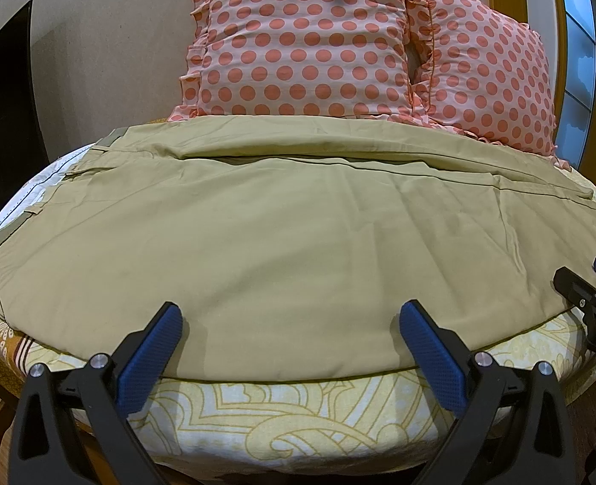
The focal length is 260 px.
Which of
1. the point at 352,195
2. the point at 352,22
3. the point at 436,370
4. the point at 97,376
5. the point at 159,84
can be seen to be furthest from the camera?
the point at 159,84

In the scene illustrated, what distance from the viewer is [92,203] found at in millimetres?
181

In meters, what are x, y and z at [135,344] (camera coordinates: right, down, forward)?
(-0.055, 0.036, 0.073)

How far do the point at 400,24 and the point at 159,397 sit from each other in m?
0.617

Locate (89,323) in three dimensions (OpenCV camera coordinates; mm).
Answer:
(-104, 42, 96)

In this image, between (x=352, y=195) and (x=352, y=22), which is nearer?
(x=352, y=195)

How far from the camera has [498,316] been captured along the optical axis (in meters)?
0.101

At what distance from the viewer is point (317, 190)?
0.190 meters

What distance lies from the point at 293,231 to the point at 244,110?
36.5 centimetres

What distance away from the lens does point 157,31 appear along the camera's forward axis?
40.6 cm

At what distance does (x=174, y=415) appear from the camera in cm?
7.5

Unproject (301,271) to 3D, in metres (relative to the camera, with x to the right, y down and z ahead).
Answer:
(0.002, 0.015, 0.130)

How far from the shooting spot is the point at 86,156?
280 millimetres

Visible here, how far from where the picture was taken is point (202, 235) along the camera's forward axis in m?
0.149

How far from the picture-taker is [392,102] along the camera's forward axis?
0.410 meters

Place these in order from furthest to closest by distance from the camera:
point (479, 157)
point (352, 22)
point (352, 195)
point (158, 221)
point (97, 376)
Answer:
point (352, 22) → point (479, 157) → point (352, 195) → point (158, 221) → point (97, 376)

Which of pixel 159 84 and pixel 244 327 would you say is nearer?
pixel 244 327

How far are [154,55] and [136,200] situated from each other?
55.0 centimetres

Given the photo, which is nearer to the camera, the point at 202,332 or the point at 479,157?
the point at 202,332

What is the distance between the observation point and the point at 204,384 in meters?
0.088

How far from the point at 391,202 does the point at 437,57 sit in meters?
0.478

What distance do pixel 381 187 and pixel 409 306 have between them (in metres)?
0.120

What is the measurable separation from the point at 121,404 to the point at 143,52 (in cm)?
72.1
